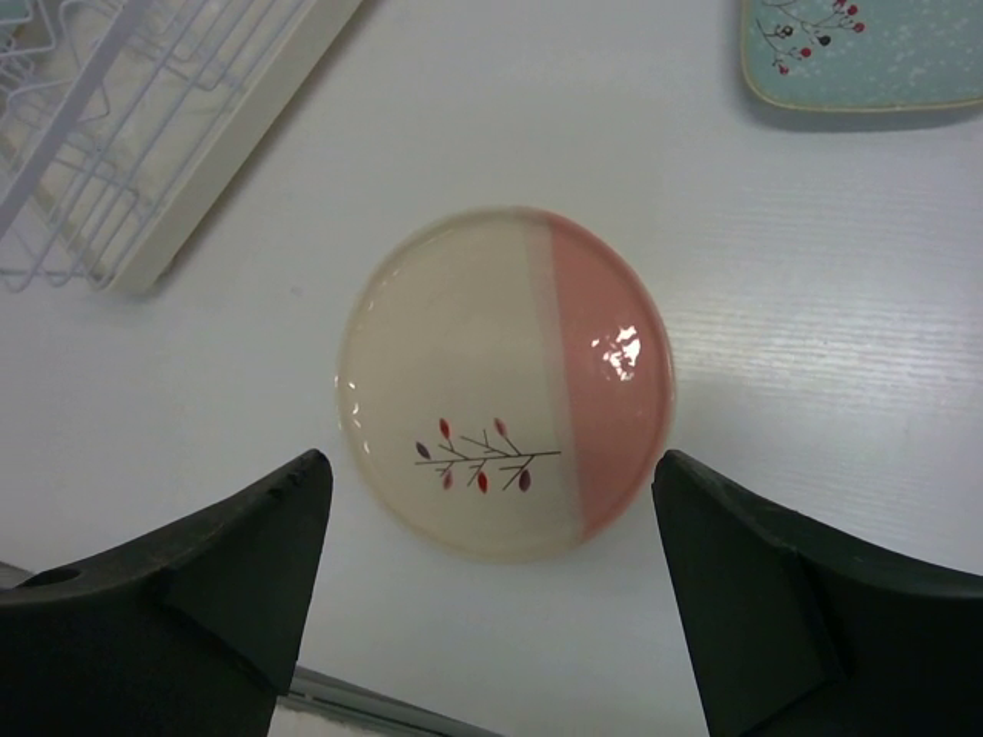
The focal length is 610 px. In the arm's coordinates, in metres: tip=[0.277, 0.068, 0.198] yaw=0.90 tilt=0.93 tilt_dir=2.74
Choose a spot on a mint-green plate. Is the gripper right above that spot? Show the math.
Mint-green plate: pixel (814, 54)
Spot straight below the gripper: (614, 427)
Error right in the image ≈ 0.107 m
Error up in the image ≈ 0.192 m
Image right, in the arm's axes = (cos(yaw), sin(yaw)) = (cos(0.90), sin(0.90)) = (0.622, 0.783)
Image up, in the arm's axes = (-sin(yaw), cos(yaw)) = (-0.783, 0.622)
Move = error right · image right + error up · image up = 0.107 · (0.622, 0.783) + 0.192 · (-0.783, 0.622) = (-0.084, 0.203) m
Target = tip + move = (0.277, 0.068) + (-0.084, 0.203) = (0.193, 0.271) m
Length of the move = √((-0.084)² + 0.203²) = 0.220 m
Lined up (within 0.02 m)? 0.220 ≥ 0.02, so no
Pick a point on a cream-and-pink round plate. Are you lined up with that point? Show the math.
Cream-and-pink round plate: pixel (507, 369)
Spot straight below the gripper: (614, 427)
Error right in the image ≈ -0.062 m
Error up in the image ≈ 0.034 m
Image right, in the arm's axes = (cos(yaw), sin(yaw)) = (cos(0.90), sin(0.90)) = (0.622, 0.783)
Image up, in the arm's axes = (-sin(yaw), cos(yaw)) = (-0.783, 0.622)
Move = error right · image right + error up · image up = -0.062 · (0.622, 0.783) + 0.034 · (-0.783, 0.622) = (-0.065, -0.027) m
Target = tip + move = (0.277, 0.068) + (-0.065, -0.027) = (0.212, 0.041) m
Length of the move = √((-0.065)² + (-0.027)²) = 0.070 m
Lined up (within 0.02 m)? 0.070 ≥ 0.02, so no
